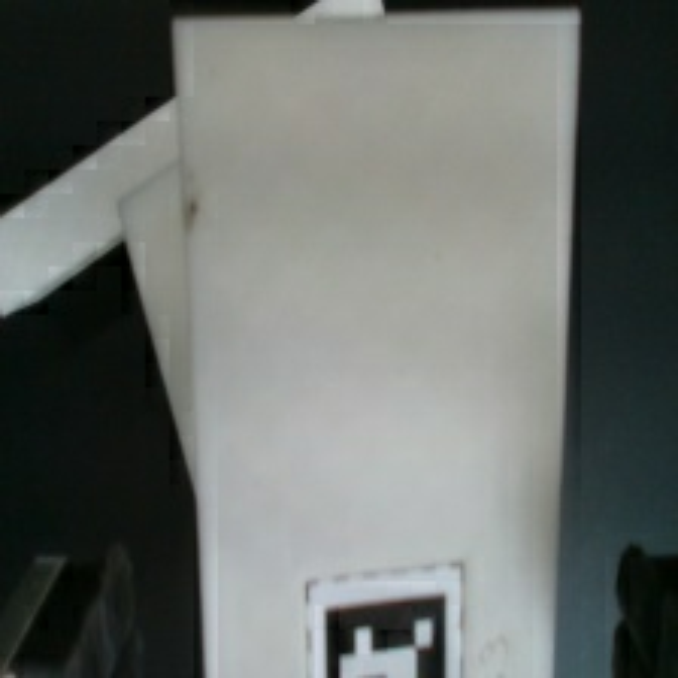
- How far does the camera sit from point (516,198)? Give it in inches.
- Roughly 2.8 in
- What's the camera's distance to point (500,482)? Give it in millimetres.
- Roughly 77 mm
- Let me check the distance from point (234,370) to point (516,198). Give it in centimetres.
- Roughly 4.4 cm
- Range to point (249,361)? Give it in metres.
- Roughly 0.070 m
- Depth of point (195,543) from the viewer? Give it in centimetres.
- Roughly 24.1 cm
